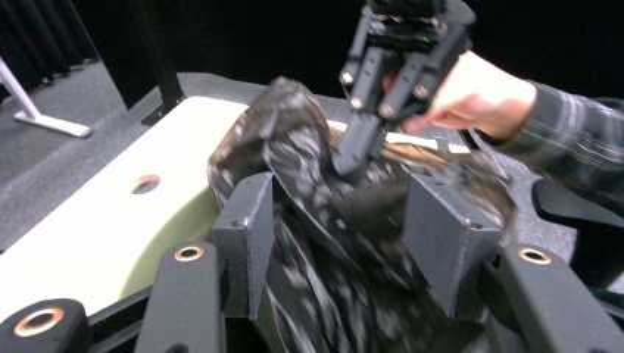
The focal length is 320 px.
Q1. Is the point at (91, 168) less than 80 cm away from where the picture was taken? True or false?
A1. False

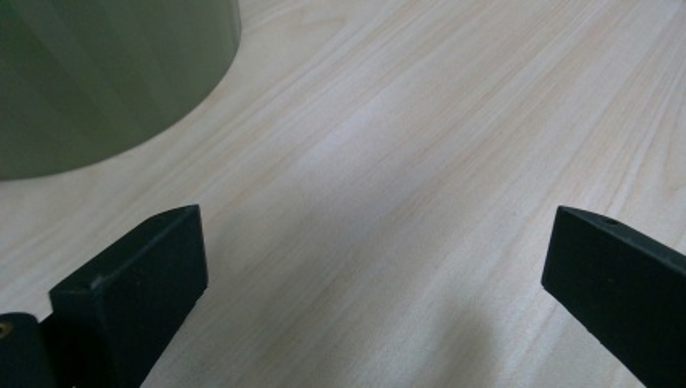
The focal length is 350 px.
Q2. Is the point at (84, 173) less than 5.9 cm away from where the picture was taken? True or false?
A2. False

